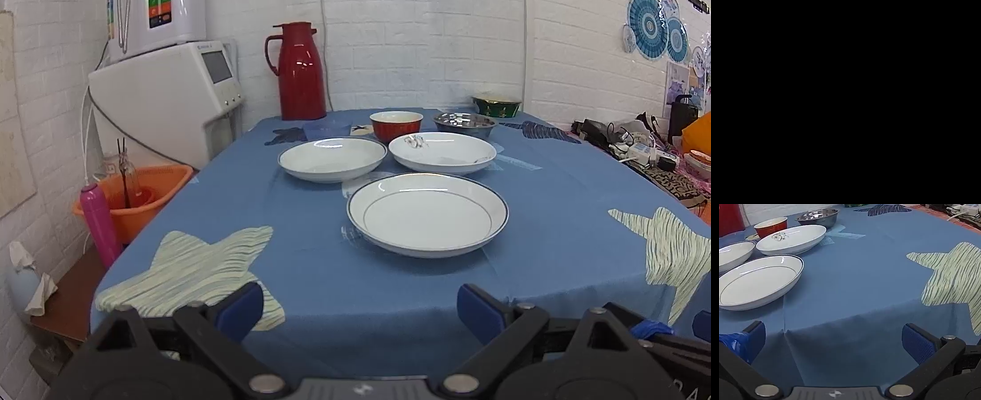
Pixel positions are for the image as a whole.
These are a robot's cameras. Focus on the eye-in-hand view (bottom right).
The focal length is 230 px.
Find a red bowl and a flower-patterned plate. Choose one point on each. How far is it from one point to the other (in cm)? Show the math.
Red bowl: pixel (771, 226), depth ≈ 63.0 cm
Flower-patterned plate: pixel (792, 239), depth ≈ 61.9 cm
Gap across the image ≈ 7.5 cm
Depth gap = 63.0 - 61.9 = 1.1 cm
Distance = √(gap across the image² + depth gap²) = √(7.5² + 1.1²) = 7.6 cm
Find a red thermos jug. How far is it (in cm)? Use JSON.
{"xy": [722, 204], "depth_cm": 88.7}
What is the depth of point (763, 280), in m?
0.408
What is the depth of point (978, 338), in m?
0.330
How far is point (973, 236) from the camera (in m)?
0.449
